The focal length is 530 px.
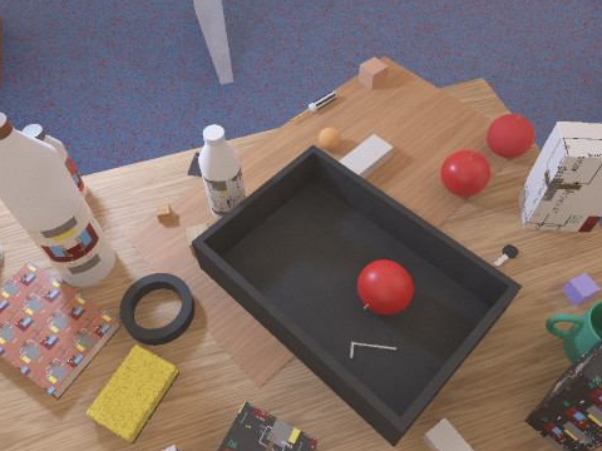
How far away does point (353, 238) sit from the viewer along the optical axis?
2.800 feet

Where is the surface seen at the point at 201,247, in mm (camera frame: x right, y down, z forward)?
(-144, 32, 763)

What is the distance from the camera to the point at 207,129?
0.75 metres

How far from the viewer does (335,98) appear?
1027 mm

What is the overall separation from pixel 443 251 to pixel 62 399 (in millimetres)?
571

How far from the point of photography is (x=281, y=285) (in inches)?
31.81

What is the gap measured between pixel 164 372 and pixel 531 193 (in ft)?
2.00

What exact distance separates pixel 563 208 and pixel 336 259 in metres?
0.35

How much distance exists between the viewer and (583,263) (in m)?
0.83

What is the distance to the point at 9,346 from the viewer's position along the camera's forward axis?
2.418ft

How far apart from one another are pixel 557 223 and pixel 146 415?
670 millimetres

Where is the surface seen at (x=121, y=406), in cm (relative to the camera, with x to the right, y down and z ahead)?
(-23.3, 23.4, 68.5)

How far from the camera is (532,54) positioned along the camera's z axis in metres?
2.41

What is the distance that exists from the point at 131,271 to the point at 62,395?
0.666 feet

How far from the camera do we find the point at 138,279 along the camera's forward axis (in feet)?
2.60

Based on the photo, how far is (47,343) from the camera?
0.74 metres

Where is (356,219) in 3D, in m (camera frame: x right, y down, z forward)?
(0.091, -0.009, 0.874)

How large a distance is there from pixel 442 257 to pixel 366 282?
0.438 feet
